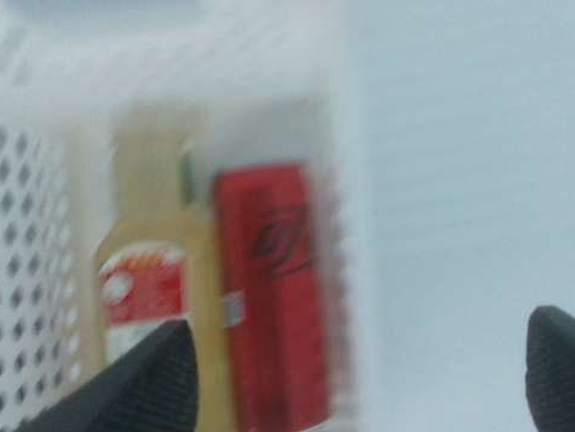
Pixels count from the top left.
### Which direction, right or left, is a sideways-moving arm going if it passes over the dustbin @ [14, 240] before the juice bottle @ [145, 276]?
right

### Which of the dustbin @ [14, 240] or the juice bottle @ [145, 276] could be slid right, as the camera sees it, without getting any closer to the other?
the juice bottle

### With pixel x growing to the right, is the gripper's x-coordinate larger or smaller than the red soda can @ [270, 313]'s in the camera image?
larger

